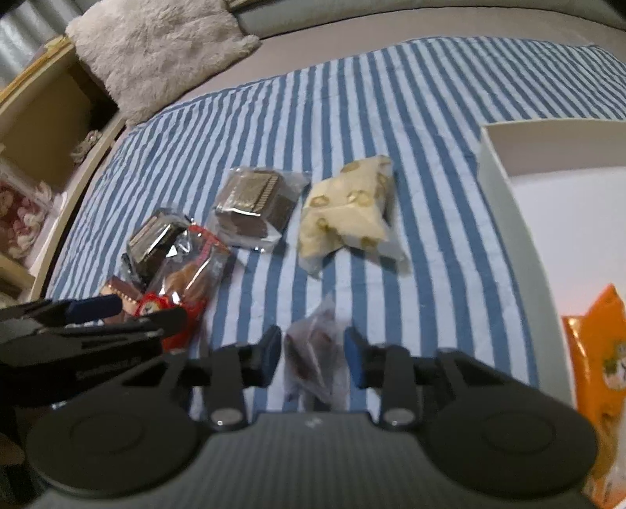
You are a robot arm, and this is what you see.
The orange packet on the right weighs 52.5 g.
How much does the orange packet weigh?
The orange packet weighs 52.5 g.
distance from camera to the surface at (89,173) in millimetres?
463 millimetres.
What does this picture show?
It shows a black gripper over a striped cloth scattered with wrapped snacks, next to a white box.
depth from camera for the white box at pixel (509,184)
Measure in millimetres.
128 millimetres.
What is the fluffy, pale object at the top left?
It looks like a fluffy cushion.
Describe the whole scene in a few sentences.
A black gripper reaches over a striped blue and white cloth with several small wrapped snacks lying on it. Its jaws are on either side of a small clear packet with something dark inside. A white box and an orange packet are on the right, and a fluffy cushion sits at the top left.
